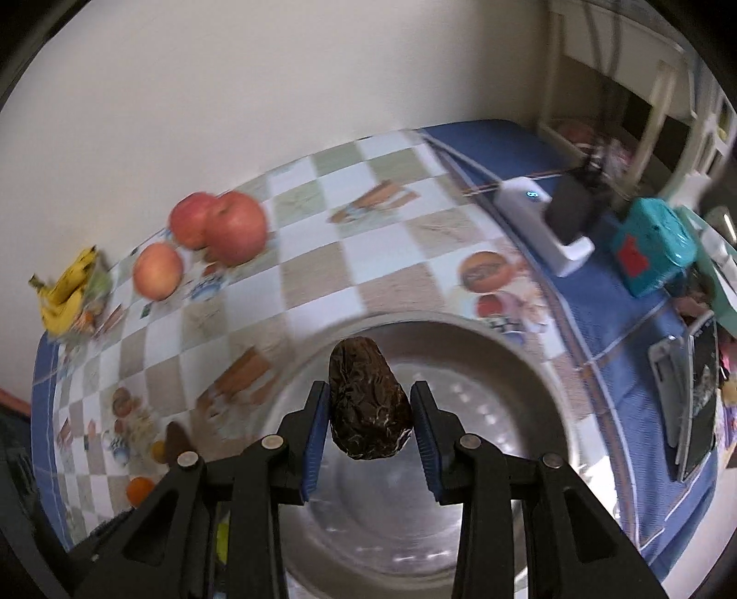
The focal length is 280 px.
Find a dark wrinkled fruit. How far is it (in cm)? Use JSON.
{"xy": [369, 406], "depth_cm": 10.1}
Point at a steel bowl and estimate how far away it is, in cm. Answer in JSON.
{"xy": [372, 533], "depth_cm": 16.6}
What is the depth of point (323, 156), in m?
0.339
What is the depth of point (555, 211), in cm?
19.9
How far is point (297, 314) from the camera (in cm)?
24.2
